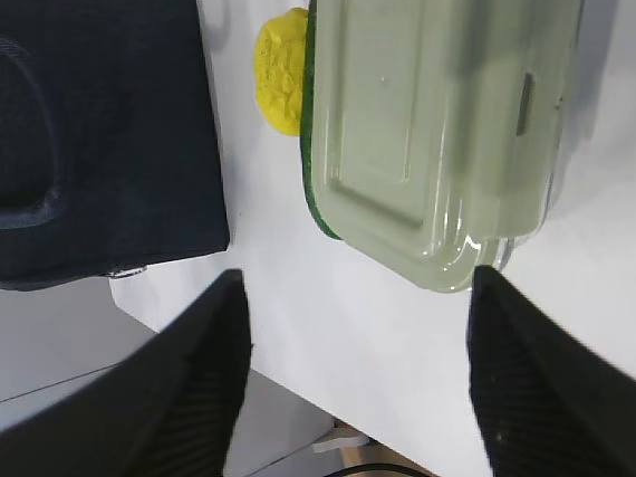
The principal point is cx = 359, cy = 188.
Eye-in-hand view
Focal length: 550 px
Q1. Give me the signed offset of the pale sage-green clip-on lid from the camera along each of the axes x forward, y left, z up, in inches.
A1. (6.6, -1.0, 1.7)

